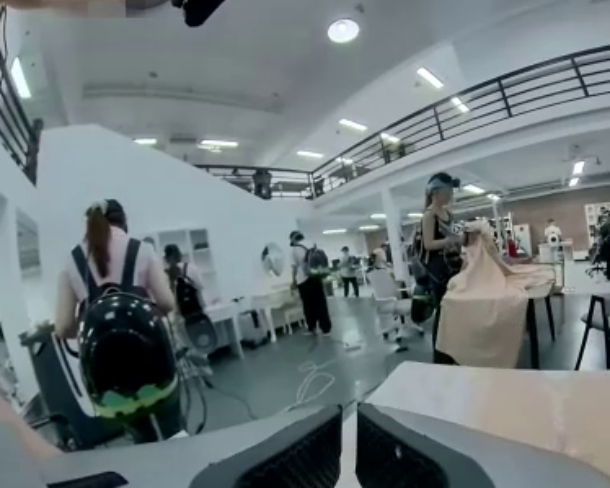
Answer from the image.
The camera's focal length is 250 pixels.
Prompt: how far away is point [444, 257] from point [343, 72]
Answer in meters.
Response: 5.59 m.

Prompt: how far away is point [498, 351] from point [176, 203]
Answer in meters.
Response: 4.00 m.

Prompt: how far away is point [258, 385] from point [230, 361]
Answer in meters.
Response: 1.07 m.

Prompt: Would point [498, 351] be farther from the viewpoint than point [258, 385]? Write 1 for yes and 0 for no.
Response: 0

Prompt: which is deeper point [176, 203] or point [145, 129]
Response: Point [145, 129].

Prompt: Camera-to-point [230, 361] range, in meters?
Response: 3.12 m.

